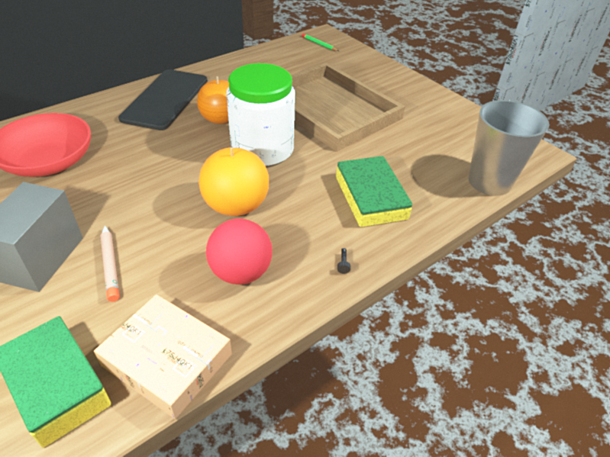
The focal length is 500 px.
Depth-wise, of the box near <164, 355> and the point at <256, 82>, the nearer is the box near <164, 355>.
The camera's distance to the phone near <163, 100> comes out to 76 centimetres.
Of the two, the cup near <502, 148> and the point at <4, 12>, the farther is the point at <4, 12>.
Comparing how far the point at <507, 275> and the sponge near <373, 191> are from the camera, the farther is the point at <507, 275>.
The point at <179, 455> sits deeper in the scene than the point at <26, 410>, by 87 centimetres.
